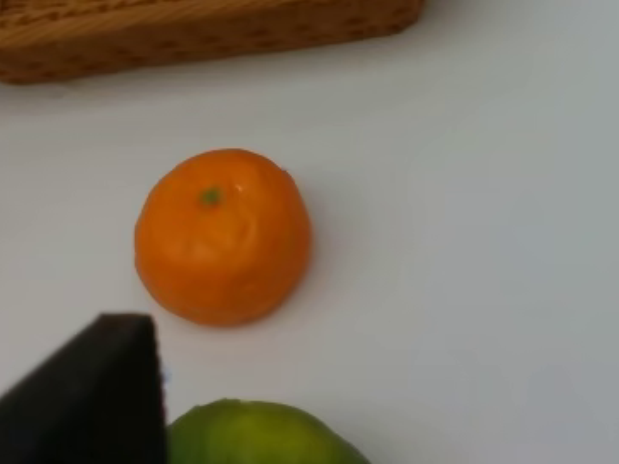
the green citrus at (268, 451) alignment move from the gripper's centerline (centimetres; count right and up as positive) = (-5.9, -15.3)
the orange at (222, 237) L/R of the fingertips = left
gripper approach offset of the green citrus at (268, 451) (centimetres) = 15.9
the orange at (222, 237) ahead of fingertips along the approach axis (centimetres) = 25.8
